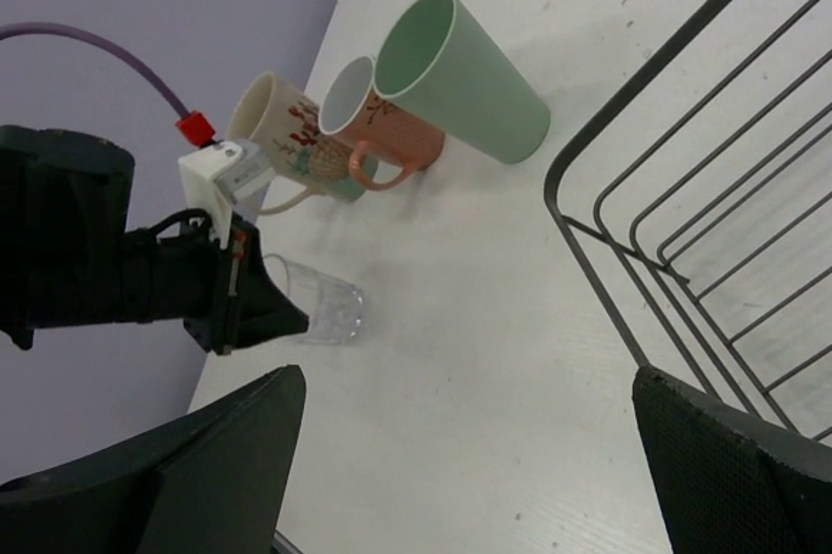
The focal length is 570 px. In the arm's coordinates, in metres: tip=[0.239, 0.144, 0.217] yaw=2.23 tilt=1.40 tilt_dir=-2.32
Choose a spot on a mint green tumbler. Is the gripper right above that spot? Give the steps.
Mint green tumbler: pixel (445, 72)
Where the gripper would land: (744, 463)
Offset right in the image ~ -0.100 m
Offset up in the image ~ 0.251 m
Image right, in the arm's axes = (cos(yaw), sin(yaw)) = (cos(2.23), sin(2.23)) = (-0.612, 0.790)
Image up, in the arm's axes = (-sin(yaw), cos(yaw)) = (-0.790, -0.612)
Move = offset right * image right + offset up * image up = -0.100 * (-0.612, 0.790) + 0.251 * (-0.790, -0.612) = (-0.137, -0.233) m
New position = tip + move = (0.239, 0.144) + (-0.137, -0.233) = (0.102, -0.089) m
Distance to move = sqrt((-0.137)**2 + (-0.233)**2) = 0.270 m
Lined up (within 0.02 m)? 0.270 >= 0.02, so no
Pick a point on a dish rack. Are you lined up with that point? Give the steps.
Dish rack: pixel (760, 220)
Where the gripper would land: (744, 463)
Offset right in the image ~ 0.036 m
Offset up in the image ~ 0.130 m
Image right, in the arm's axes = (cos(yaw), sin(yaw)) = (cos(2.23), sin(2.23)) = (-0.612, 0.790)
Image up, in the arm's axes = (-sin(yaw), cos(yaw)) = (-0.790, -0.612)
Move = offset right * image right + offset up * image up = 0.036 * (-0.612, 0.790) + 0.130 * (-0.790, -0.612) = (-0.125, -0.051) m
New position = tip + move = (0.239, 0.144) + (-0.125, -0.051) = (0.114, 0.093) m
Distance to move = sqrt((-0.125)**2 + (-0.051)**2) = 0.135 m
Lined up (within 0.02 m)? 0.135 >= 0.02, so no
